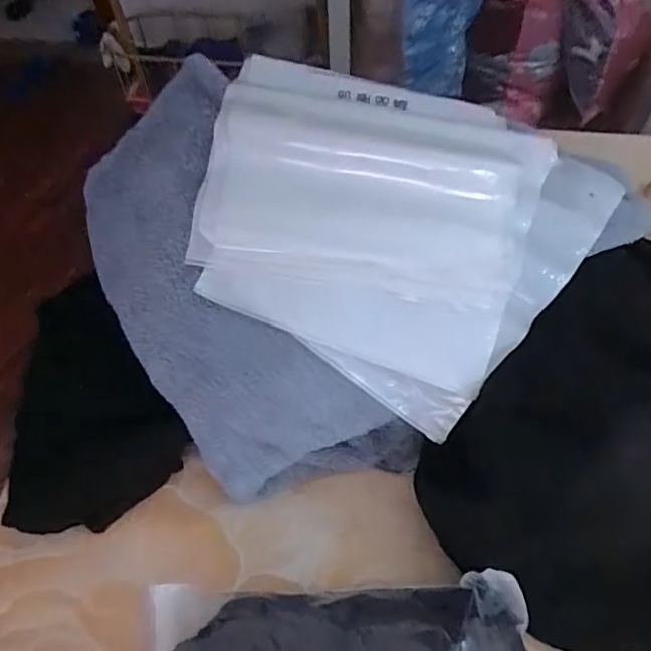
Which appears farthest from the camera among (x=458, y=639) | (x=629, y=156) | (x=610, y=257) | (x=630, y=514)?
(x=629, y=156)

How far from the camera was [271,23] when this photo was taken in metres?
1.63

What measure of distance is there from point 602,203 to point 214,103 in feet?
1.53

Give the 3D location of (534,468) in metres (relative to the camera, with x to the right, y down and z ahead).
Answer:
(0.218, 0.149, 0.586)

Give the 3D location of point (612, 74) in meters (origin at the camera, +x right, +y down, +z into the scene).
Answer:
(0.709, -0.619, 1.392)

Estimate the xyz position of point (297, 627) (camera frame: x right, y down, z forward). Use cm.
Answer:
(-2.6, 28.4, 53.1)

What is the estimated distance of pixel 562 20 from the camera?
140.1cm

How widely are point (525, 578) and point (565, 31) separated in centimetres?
135.5

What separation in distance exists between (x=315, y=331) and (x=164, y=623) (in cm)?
33.0

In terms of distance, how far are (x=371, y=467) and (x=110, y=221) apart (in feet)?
1.52

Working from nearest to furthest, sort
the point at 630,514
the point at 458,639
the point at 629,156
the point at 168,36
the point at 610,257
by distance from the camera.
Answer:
the point at 458,639 → the point at 630,514 → the point at 610,257 → the point at 629,156 → the point at 168,36

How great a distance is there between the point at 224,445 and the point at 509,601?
1.084 feet

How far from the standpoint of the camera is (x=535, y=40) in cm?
144.0

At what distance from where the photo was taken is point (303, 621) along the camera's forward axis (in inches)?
20.97

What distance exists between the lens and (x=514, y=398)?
59.5 cm

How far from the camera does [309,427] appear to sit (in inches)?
24.54

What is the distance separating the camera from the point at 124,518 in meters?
0.67

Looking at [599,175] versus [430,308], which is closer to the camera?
[430,308]

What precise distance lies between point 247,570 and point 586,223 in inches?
21.60

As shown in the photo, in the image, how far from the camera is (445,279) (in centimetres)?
59.4

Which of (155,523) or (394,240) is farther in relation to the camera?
(155,523)

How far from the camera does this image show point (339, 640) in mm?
515

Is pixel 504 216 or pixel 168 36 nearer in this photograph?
pixel 504 216
